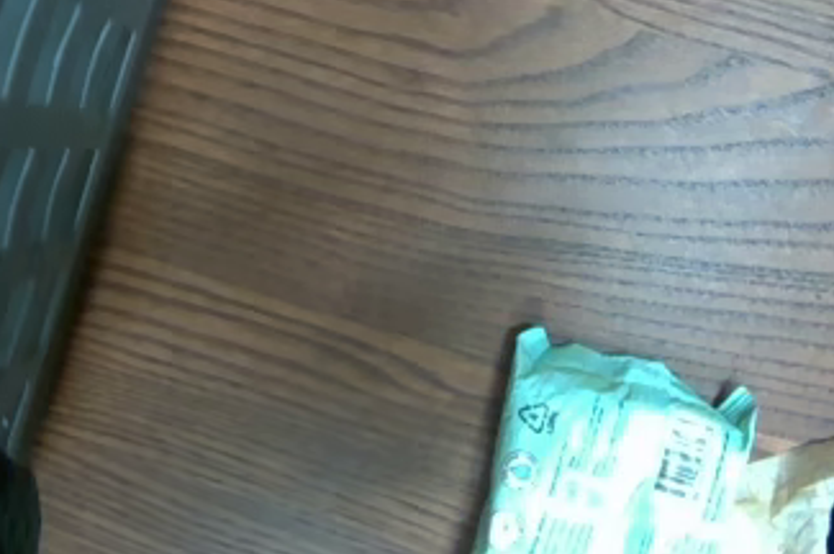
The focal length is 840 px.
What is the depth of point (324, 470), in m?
0.288
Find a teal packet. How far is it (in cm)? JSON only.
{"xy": [619, 460], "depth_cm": 25.7}
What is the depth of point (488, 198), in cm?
28.2
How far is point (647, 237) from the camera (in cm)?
27.8
